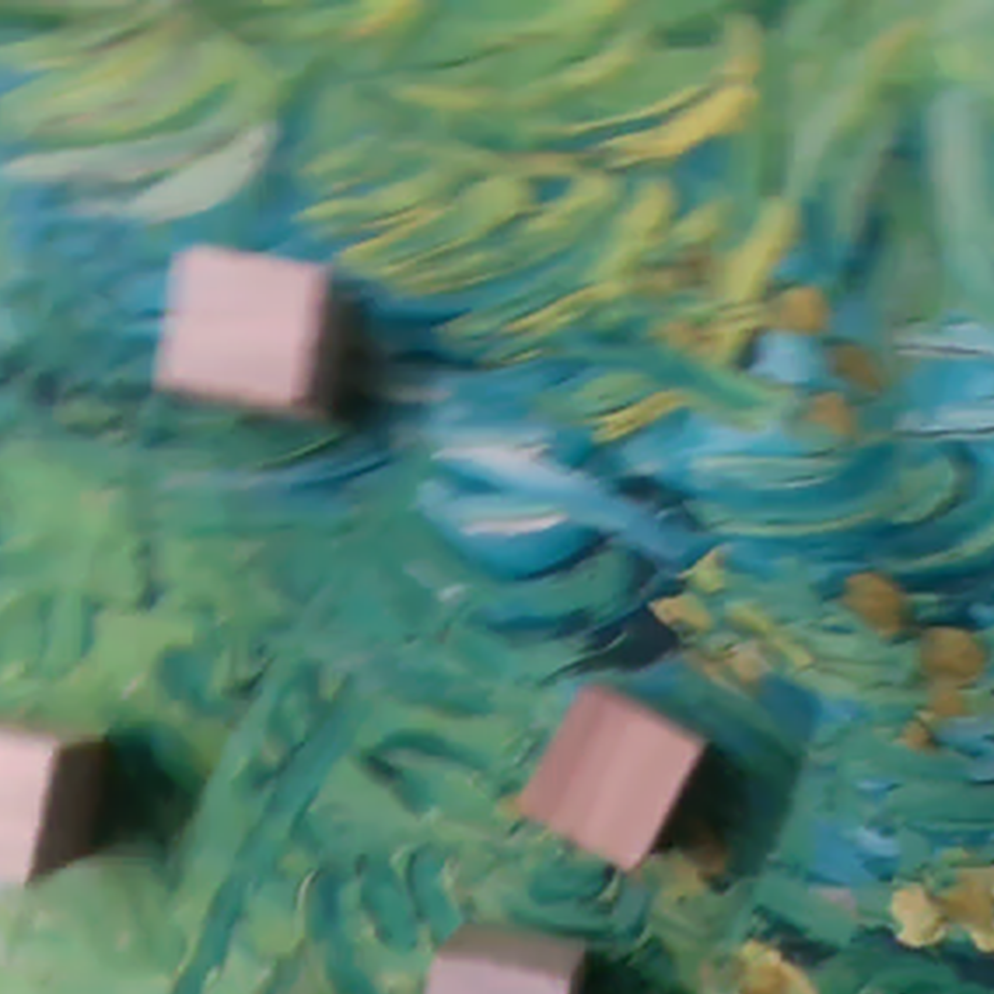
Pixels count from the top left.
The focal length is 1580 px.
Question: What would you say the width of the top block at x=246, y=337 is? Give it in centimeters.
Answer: 3.4 centimetres

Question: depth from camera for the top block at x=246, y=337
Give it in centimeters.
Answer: 32.9 centimetres

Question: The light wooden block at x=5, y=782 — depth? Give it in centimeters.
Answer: 32.6 centimetres

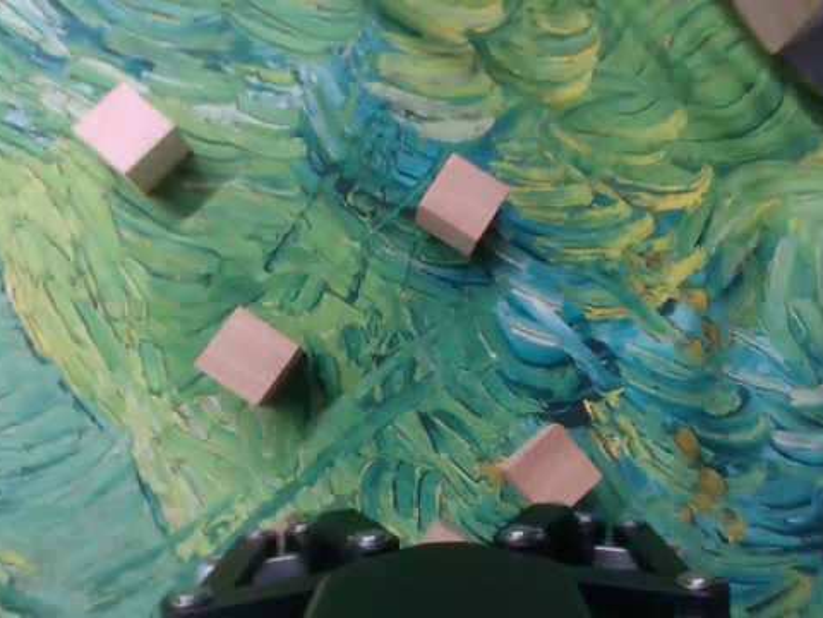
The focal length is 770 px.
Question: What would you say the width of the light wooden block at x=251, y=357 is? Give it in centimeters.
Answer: 3.1 centimetres

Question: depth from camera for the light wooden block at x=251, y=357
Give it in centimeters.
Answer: 31.3 centimetres

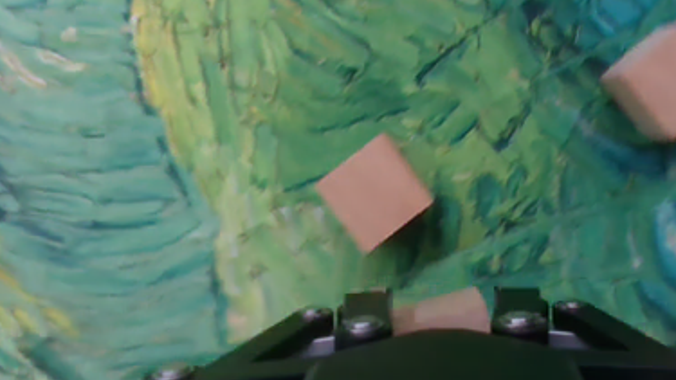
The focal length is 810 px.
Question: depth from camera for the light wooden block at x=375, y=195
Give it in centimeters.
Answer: 28.2 centimetres

